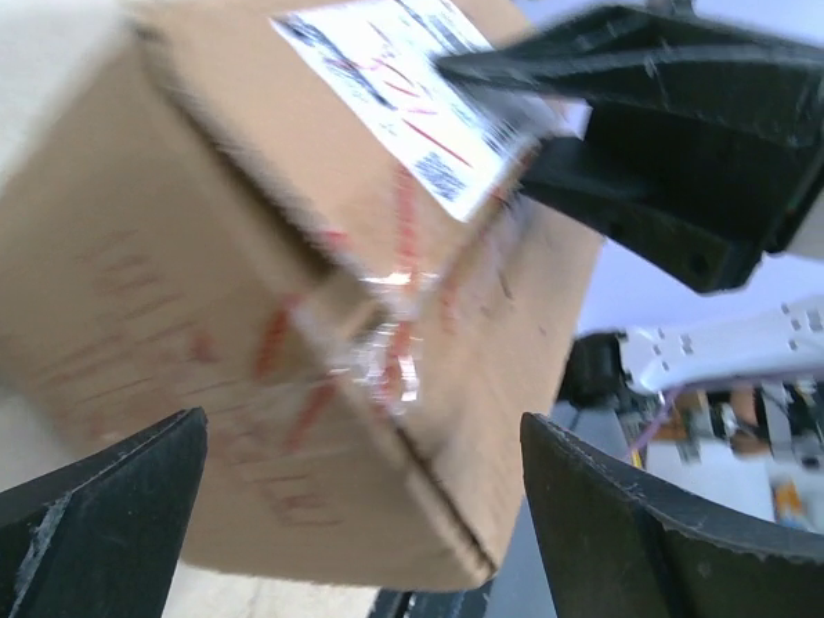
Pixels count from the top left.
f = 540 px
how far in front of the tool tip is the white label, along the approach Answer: 0.112 meters
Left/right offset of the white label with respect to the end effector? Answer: Right 0.003 meters
